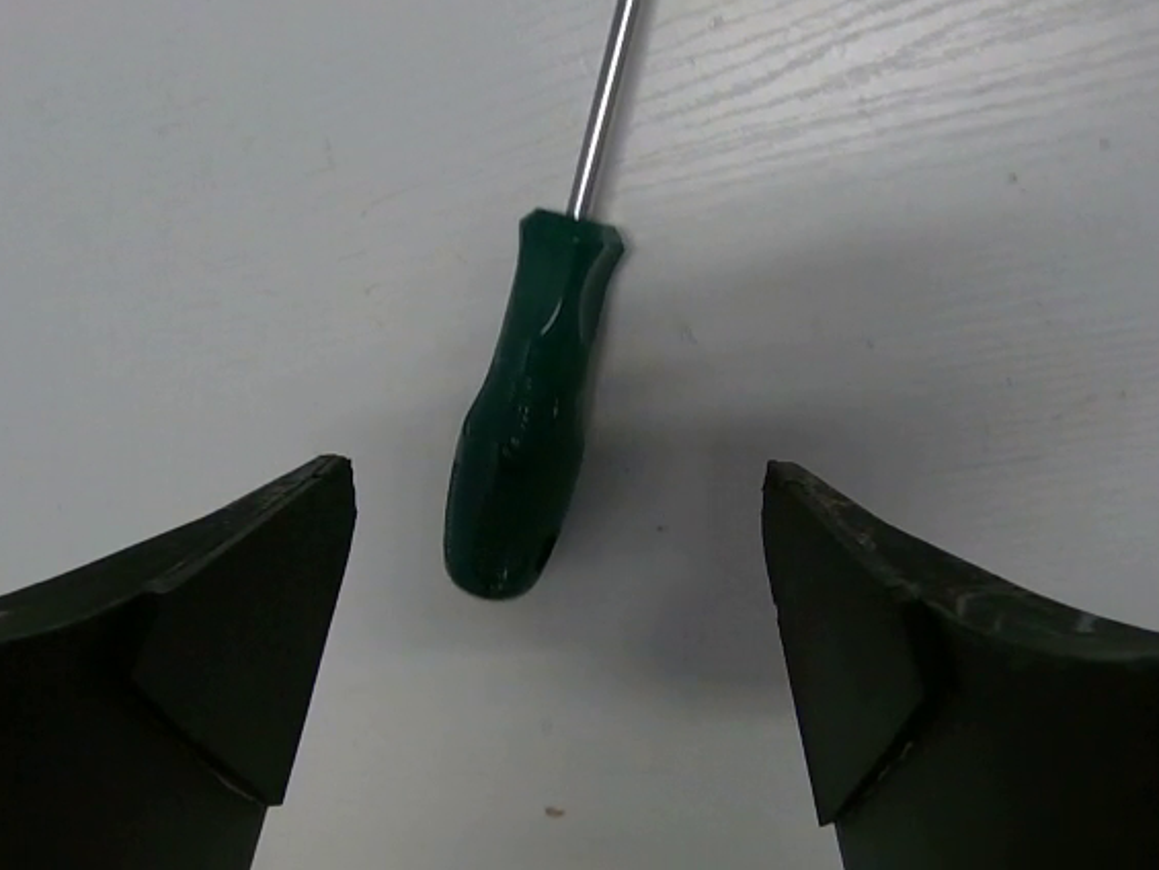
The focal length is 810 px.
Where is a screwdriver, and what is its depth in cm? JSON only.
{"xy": [524, 429], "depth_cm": 18.9}
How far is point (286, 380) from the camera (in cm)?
23.3
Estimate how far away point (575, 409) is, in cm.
19.5
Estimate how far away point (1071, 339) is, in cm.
17.8
